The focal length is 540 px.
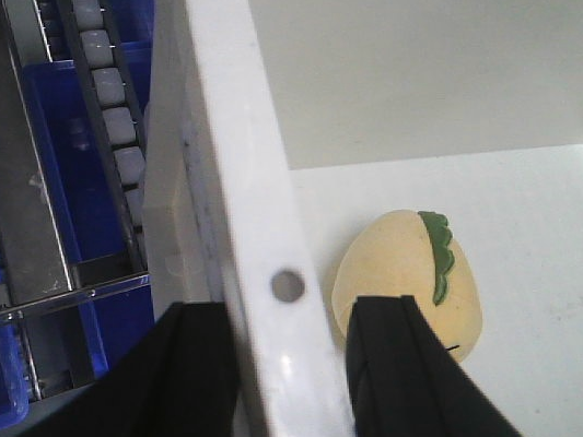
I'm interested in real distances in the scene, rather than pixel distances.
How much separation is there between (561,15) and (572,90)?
0.094 meters

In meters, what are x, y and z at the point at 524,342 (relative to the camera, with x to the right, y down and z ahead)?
(0.154, 0.082, 0.363)

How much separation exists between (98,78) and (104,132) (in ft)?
0.169

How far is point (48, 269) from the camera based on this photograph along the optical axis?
0.355m

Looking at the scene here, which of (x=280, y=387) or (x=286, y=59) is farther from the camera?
(x=286, y=59)

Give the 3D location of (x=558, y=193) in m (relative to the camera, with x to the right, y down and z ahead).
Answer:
(0.210, -0.020, 0.428)

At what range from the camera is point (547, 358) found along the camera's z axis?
1.187 ft

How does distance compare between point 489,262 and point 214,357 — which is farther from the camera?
point 489,262

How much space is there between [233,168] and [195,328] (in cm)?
3.0

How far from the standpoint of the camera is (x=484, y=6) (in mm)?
260

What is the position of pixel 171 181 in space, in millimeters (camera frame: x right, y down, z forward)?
(-61, -19, 273)

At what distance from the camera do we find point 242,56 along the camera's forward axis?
107 mm

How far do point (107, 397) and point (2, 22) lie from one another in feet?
1.399

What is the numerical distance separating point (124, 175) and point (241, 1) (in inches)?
13.32

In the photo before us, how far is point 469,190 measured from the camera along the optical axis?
396 mm

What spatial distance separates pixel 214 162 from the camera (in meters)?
0.099

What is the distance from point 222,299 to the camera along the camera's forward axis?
11.3 cm

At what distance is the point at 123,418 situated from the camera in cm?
7.3

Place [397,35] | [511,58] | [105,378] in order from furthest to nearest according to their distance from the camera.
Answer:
[511,58]
[397,35]
[105,378]

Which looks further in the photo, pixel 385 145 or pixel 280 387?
pixel 385 145

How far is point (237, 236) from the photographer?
9.0cm

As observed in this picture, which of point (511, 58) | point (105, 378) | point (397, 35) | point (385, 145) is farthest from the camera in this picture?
point (385, 145)

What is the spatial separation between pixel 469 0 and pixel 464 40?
0.078 ft
